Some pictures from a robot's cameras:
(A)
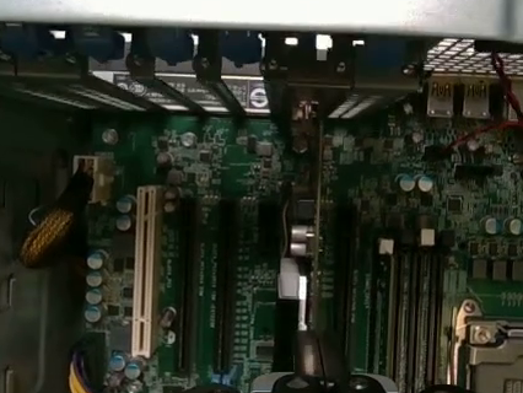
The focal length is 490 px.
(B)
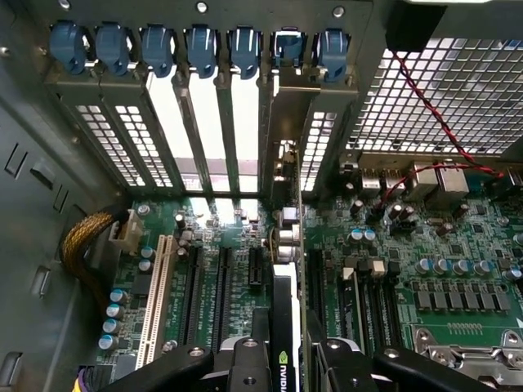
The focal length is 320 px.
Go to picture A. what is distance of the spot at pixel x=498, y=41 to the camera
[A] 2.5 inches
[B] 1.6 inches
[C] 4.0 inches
[C]
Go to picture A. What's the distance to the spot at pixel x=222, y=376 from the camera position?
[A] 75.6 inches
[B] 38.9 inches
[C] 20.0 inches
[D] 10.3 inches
[D]
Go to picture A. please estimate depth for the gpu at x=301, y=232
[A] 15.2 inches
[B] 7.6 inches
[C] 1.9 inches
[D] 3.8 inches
[B]
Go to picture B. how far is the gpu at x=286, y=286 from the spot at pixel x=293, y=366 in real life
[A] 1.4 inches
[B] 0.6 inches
[A]
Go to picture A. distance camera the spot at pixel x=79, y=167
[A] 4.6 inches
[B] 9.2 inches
[B]
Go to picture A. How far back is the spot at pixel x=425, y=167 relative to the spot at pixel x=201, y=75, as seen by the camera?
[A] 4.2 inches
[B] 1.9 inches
[A]
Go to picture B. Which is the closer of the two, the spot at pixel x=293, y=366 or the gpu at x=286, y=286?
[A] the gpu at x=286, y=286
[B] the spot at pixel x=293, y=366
[B]
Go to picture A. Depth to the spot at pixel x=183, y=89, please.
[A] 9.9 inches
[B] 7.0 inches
[B]
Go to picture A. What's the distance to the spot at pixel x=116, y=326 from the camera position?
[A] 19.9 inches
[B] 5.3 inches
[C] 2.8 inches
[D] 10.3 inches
[D]
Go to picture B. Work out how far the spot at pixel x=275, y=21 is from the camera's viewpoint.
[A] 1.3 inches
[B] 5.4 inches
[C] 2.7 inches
[B]
